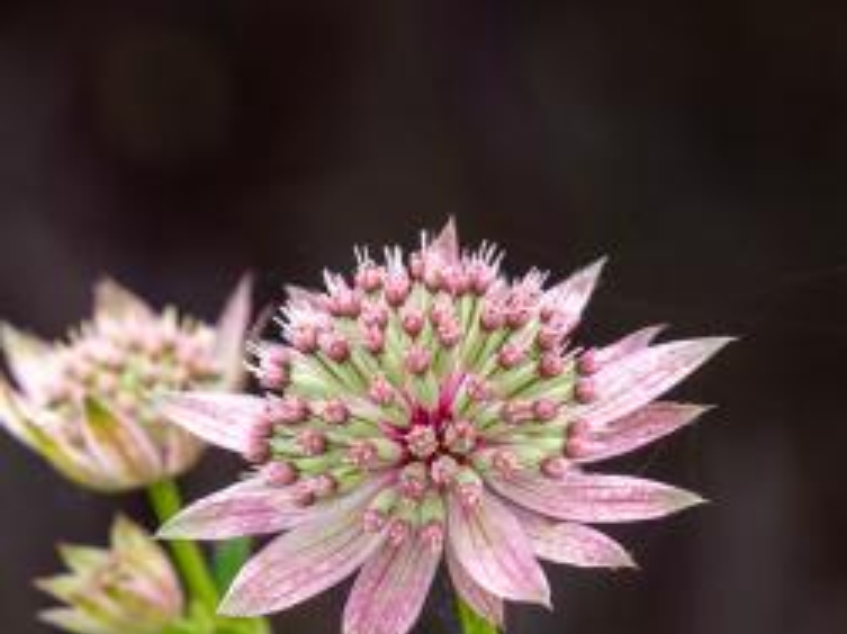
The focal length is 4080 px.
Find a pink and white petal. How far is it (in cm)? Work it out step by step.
Pixel: (595, 497)
Edge pixels: (490, 483), (696, 504)
Size in the image = √((696 − 490)² + (504 − 483)²) = 207 px
Actual size ≈ 1.2 cm
Distance from the camera = focal length × actual size / size in the image = 4080 × 1.2 / 207 = 23.7 cm
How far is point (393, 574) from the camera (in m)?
0.230
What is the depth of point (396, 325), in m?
0.239
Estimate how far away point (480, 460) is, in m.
0.233
